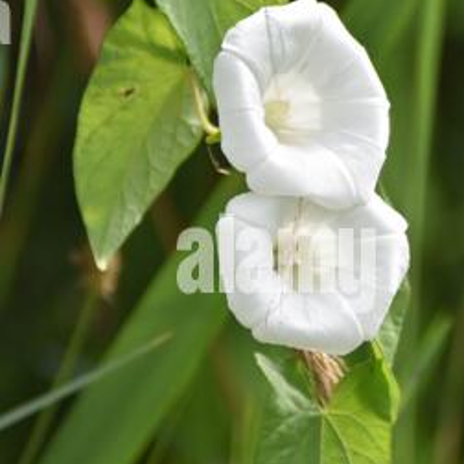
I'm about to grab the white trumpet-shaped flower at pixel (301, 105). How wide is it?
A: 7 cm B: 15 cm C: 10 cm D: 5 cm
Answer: D: 5 cm
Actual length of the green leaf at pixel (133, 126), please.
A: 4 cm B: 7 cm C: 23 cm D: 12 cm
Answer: B: 7 cm
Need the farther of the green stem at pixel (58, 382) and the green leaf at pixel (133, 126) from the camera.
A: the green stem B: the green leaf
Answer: A: the green stem
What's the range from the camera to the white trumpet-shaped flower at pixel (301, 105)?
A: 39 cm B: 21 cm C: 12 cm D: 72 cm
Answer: D: 72 cm
